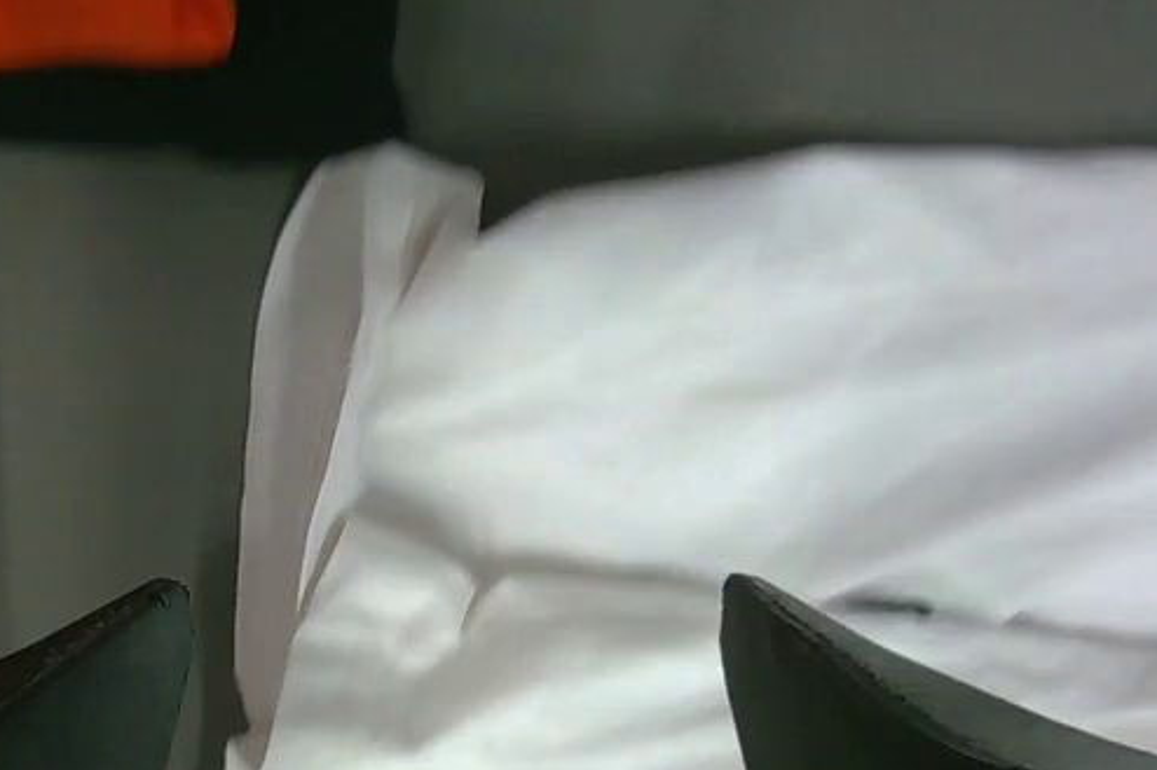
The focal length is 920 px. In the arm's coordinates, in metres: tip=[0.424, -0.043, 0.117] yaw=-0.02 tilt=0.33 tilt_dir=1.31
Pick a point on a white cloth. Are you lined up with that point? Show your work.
White cloth: at (846, 375)
Spot straight below the gripper: (424, 359)
Gap right in the picture ≈ 0.111 m
Gap up in the picture ≈ -0.010 m
Picture right, in the arm's axes = (cos(yaw), sin(yaw)) = (cos(-0.02), sin(-0.02)) = (1.000, -0.020)
Picture up, in the arm's axes = (-sin(yaw), cos(yaw)) = (0.020, 1.000)
Move = gap right * picture right + gap up * picture up = 0.111 * (1.000, -0.020) + (-0.010) * (0.020, 1.000) = (0.111, -0.012) m
Goal = tip + move = (0.424, -0.043) + (0.111, -0.012) = (0.535, -0.055) m
Distance to move = sqrt(0.111^2 + (-0.012)^2) = 0.112 m
Lined up (within 0.02 m)? 0.112 >= 0.02, so no
